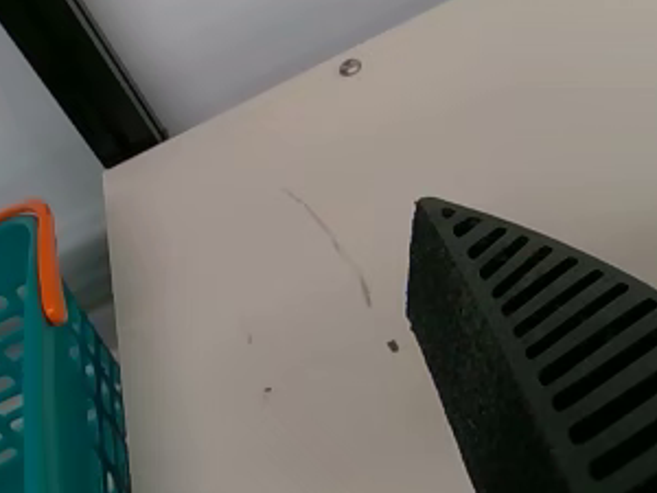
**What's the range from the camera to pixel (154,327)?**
0.43 metres

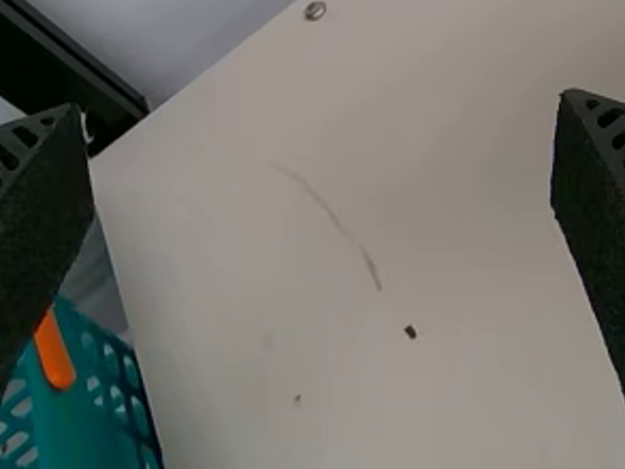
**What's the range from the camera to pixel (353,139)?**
0.42 metres

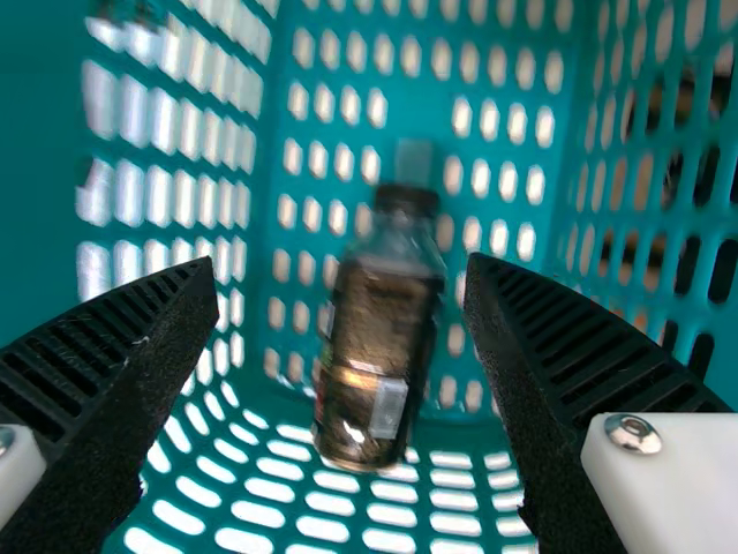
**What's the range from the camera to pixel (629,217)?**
0.21 metres

